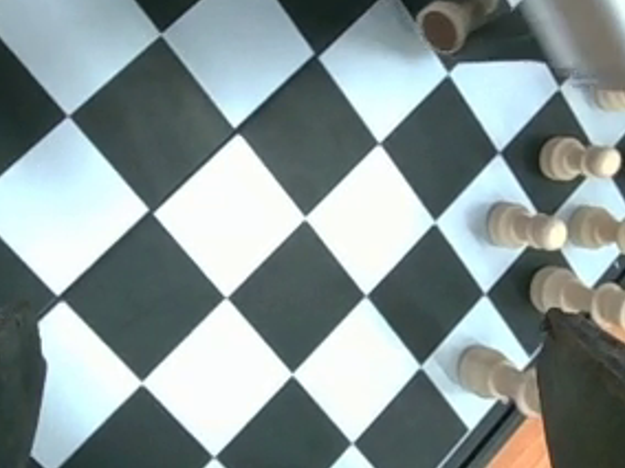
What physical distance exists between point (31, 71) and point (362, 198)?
0.112 m

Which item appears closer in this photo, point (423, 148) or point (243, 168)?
point (243, 168)

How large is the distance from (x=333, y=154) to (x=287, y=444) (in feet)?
0.310

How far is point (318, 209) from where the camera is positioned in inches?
11.89

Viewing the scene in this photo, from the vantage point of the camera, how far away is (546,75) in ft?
1.121

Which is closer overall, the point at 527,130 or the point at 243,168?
the point at 243,168

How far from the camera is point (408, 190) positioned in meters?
0.318

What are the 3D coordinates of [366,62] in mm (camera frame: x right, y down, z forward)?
(17, -55, 304)

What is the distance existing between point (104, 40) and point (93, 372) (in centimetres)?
9.4

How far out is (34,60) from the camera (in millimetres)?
254

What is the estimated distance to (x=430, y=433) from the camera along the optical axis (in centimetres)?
33.7

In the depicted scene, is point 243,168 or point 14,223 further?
point 243,168

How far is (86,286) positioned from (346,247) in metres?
0.085

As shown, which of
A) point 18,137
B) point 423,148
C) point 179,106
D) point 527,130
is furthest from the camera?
point 527,130

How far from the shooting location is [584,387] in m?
0.127

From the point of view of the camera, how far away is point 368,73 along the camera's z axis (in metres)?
0.305

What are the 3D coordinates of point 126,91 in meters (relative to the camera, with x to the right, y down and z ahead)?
(-0.053, -0.040, 0.267)

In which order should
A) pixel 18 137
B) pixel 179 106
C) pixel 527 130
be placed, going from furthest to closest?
pixel 527 130 > pixel 179 106 > pixel 18 137

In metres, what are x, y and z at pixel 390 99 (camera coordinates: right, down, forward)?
(0.025, -0.044, 0.310)

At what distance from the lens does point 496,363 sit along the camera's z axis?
1.081 feet

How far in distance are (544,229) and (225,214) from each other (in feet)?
0.353

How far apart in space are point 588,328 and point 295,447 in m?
0.191

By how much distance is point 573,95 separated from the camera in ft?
1.143
